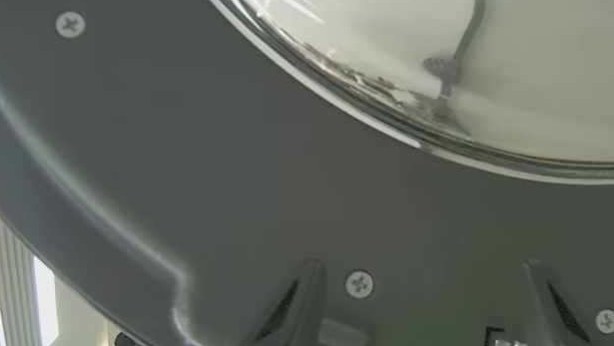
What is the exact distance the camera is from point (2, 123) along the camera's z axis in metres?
0.149

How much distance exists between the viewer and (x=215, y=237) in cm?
13.9

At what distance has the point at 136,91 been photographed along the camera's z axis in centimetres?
15.2

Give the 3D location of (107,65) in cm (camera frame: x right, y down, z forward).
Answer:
(-5.4, -2.9, 15.3)

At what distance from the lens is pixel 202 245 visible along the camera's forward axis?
0.138 metres

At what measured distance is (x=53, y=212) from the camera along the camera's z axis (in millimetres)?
137

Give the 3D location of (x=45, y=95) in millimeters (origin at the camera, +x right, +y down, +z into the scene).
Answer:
(-70, -20, 153)

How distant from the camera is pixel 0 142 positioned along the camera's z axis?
0.147 meters

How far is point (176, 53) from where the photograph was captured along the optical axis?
0.158 meters

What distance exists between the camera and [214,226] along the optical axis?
5.52 inches

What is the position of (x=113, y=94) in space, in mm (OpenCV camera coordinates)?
(-52, -21, 152)

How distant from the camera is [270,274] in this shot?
136 mm
